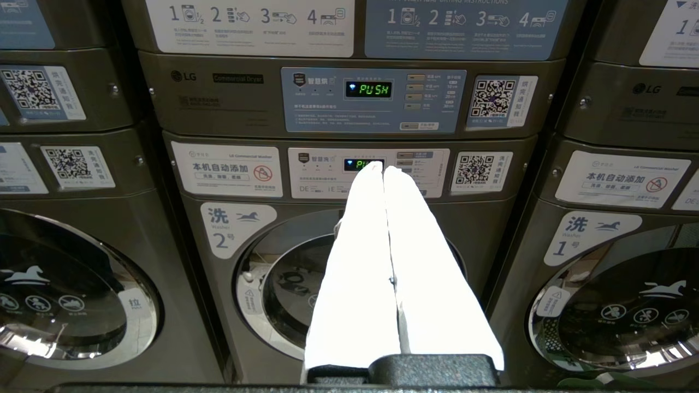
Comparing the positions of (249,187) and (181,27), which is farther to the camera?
(249,187)

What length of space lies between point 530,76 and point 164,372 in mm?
1179

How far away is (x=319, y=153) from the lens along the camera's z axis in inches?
24.24

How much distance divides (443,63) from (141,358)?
1073 millimetres

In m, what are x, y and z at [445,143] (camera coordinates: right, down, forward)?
(0.170, -0.098, 0.614)

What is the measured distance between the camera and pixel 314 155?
24.36 inches

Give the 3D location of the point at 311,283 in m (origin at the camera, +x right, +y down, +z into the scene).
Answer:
(-0.083, 0.192, 0.835)

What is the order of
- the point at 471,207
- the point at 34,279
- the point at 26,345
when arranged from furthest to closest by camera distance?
the point at 26,345 > the point at 34,279 > the point at 471,207

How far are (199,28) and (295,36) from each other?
5.34 inches

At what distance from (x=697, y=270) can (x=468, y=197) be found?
1.796ft

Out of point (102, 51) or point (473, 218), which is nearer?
point (102, 51)

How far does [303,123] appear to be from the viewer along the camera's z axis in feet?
1.913

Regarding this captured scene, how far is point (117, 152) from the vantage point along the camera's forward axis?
2.093ft

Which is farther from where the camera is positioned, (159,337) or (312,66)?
(159,337)

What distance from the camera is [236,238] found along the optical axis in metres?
0.736

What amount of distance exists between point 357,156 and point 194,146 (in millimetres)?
281

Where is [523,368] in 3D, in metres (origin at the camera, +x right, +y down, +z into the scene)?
(0.499, 0.475, 1.002)

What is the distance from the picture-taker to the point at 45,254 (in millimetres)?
769

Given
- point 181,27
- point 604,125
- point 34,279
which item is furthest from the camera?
point 34,279

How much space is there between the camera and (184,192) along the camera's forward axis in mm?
681

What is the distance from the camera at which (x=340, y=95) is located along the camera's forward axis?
0.556 m

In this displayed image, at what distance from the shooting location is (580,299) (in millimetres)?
823

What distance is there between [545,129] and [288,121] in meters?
0.468
